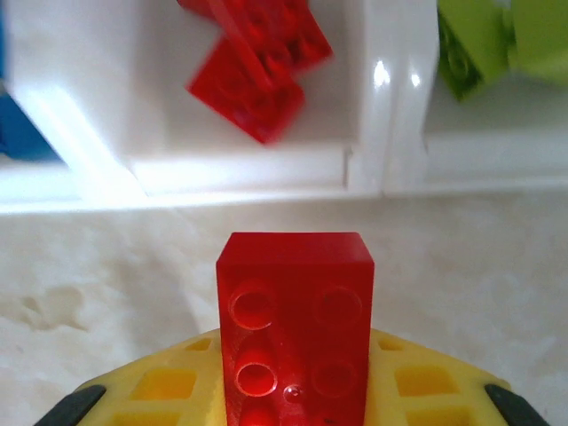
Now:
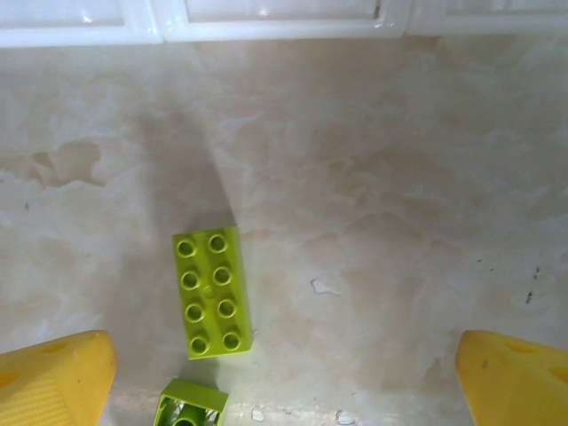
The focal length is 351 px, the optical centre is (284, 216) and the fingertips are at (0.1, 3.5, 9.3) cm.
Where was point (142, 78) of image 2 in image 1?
[117, 223]
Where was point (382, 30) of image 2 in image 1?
[353, 194]
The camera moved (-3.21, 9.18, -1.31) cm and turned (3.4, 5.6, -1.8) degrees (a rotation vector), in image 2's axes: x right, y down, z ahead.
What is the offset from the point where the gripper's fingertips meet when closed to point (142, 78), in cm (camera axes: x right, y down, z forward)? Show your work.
Same point in image 1: (117, 223)
Lens distortion: small
Without the rotation = (117, 223) rotated by (-3.4, -5.6, 1.8) degrees = (72, 239)
Shift in y = 239 - 78 = 161 px
Pixels from centre = 239 - 216 = 23 px
Depth = (focal length * move down - pixels from centre * move ahead) / shift = (351 * 9.18 - 23 * (-1.31)) / 161 = (3222.18 - (-30.13)) / 161 = 3252.31 / 161 = 20.2 cm
Right of the camera ≈ -8.3 cm
Down from the camera ≈ -8.1 cm
From the fingertips = (right, down, depth) - fingertips = (-8.3, -8.1, 20.2) - (0.1, 3.5, 9.3) = (-8.4, -11.6, 10.9) cm
Would the fingertips close on that exact spot? no
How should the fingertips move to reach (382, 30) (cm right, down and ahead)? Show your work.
Same point in image 1: (353, 194)
Lens distortion: small
Without the rotation = (353, 194) rotated by (-3.4, -5.6, 1.8) degrees = (318, 217)
Shift in y = 217 - 30 = 187 px
Pixels from centre = 217 - 216 = 1 px
Depth = (focal length * move down - pixels from centre * move ahead) / shift = (351 * 9.18 - 1 * (-1.31)) / 187 = (3222.18 - (-1.31)) / 187 = 3223.49 / 187 = 17.2 cm
Right of the camera = (x - centre x) * depth / focal length = (382 - 284) * 17.2 / 351 = 4.8 cm
Down from the camera = (y - centre y) * depth / focal length = (30 - 216) * 17.2 / 351 = -9.1 cm
From the fingertips = (right, down, depth) - fingertips = (4.8, -9.1, 17.2) - (0.1, 3.5, 9.3) = (4.7, -12.6, 7.9) cm
Would the fingertips close on that exact spot? no
